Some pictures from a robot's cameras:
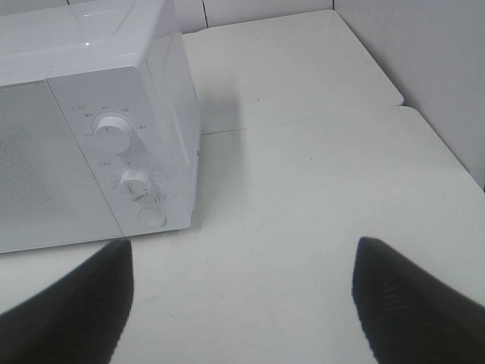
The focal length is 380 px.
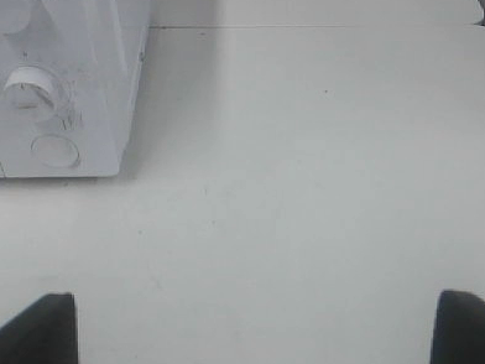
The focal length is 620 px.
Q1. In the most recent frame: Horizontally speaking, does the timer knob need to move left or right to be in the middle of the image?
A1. right

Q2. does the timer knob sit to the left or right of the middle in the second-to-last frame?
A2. left

